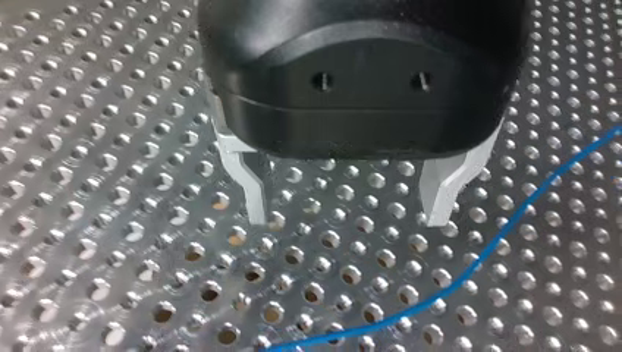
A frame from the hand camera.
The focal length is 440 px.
**Is pixel (x=527, y=118) more in the foreground than pixel (x=543, y=239)?**
No.

**does pixel (x=223, y=292) sit closer to the lens than pixel (x=30, y=77) does**
Yes.

**Where along the depth axis is pixel (x=71, y=34), counting from the camera?**
25 cm.

**Estimate, in the real 3D scene, the distance from pixel (x=543, y=239) to pixel (x=94, y=106).**
24 cm.

**Compute the depth of pixel (x=94, y=106) in camera coordinates.**
23 cm.

**the depth at pixel (x=204, y=192)?**
22 cm.

**How distant is pixel (x=527, y=118) from pixel (x=30, y=77)?**
29 cm.

